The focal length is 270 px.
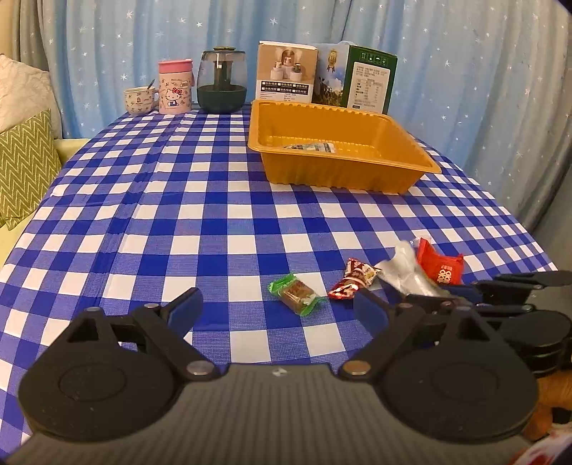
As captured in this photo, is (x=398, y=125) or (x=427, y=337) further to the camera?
(x=398, y=125)

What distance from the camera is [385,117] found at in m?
0.46

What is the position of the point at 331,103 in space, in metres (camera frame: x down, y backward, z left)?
(-0.282, -0.558, -0.120)

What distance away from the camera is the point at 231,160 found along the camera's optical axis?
15.69 inches

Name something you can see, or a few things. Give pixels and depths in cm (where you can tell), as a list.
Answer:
- small mug (140, 100): 55.3 cm
- pink cup (176, 87): 55.3 cm
- dark jar (222, 81): 57.9 cm
- small green candy (296, 292): 20.7 cm
- dark red candy (352, 283)

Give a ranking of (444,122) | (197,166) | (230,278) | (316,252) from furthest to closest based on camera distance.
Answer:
1. (444,122)
2. (197,166)
3. (316,252)
4. (230,278)

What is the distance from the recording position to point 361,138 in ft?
1.60

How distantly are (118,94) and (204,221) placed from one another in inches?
37.63

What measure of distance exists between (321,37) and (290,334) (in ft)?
2.63

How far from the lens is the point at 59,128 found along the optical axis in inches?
34.95

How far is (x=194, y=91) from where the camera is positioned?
2.132ft

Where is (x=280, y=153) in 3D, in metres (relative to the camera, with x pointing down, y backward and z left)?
(-0.084, -0.301, -0.002)

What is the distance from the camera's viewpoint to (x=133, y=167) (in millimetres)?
359

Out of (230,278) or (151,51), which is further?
(151,51)

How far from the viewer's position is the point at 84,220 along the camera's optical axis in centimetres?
25.7

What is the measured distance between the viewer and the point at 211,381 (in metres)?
0.06

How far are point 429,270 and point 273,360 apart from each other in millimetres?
171

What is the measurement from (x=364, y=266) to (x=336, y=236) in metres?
0.06
